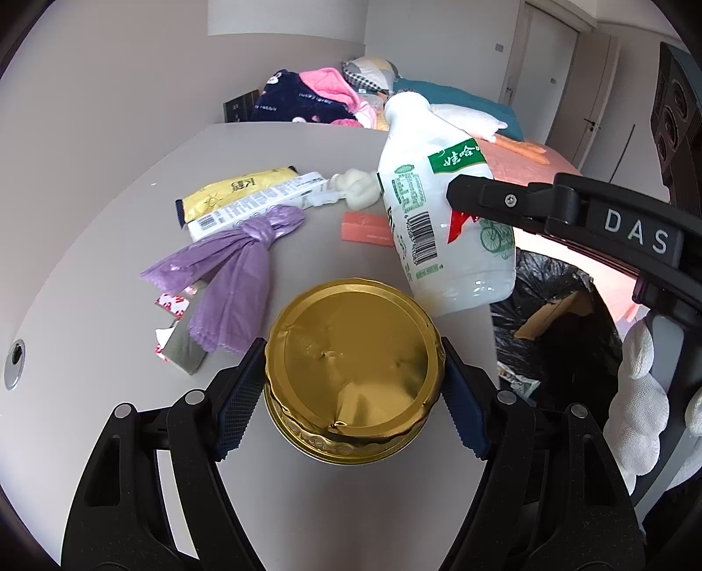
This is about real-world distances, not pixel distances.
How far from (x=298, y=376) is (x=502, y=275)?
0.100 m

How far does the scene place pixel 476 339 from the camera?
188mm

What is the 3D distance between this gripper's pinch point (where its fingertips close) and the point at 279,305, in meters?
0.084

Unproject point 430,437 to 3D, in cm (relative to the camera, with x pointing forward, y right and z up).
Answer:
(14.0, 4.7, -9.5)

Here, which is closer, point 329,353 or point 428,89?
point 329,353

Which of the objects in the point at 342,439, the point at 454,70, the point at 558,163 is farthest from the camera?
the point at 454,70

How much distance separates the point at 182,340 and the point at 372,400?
0.118m

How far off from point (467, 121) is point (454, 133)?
163.0 cm

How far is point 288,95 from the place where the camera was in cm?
54.1

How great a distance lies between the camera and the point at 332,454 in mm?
85

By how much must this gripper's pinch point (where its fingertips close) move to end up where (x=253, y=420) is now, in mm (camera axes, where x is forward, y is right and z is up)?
(8, -59, -49)

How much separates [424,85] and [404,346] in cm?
210.0

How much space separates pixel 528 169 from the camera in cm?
119.9

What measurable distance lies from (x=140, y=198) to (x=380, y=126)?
1217mm

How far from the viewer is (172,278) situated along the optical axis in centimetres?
14.5

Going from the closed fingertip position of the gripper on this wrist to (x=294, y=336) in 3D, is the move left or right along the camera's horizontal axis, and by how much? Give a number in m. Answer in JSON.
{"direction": "left", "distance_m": 0.021}

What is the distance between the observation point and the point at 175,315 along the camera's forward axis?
0.165 metres

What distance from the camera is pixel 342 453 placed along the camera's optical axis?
8.4 centimetres

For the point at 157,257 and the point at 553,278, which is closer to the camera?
the point at 157,257

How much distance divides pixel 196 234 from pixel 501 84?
3.335 m

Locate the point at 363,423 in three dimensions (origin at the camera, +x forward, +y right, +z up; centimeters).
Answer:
(8.0, 0.3, -4.7)

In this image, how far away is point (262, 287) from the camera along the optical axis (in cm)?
18.1

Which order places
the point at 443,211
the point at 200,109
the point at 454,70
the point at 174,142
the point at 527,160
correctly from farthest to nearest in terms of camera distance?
the point at 454,70, the point at 527,160, the point at 200,109, the point at 174,142, the point at 443,211

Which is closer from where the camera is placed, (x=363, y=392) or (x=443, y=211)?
(x=363, y=392)

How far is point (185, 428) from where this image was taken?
5.6cm

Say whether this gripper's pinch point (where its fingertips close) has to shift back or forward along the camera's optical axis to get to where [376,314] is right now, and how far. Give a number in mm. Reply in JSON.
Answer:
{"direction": "back", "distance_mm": 28}

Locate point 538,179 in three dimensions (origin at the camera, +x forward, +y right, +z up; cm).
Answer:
(112.8, 99.1, 53.8)
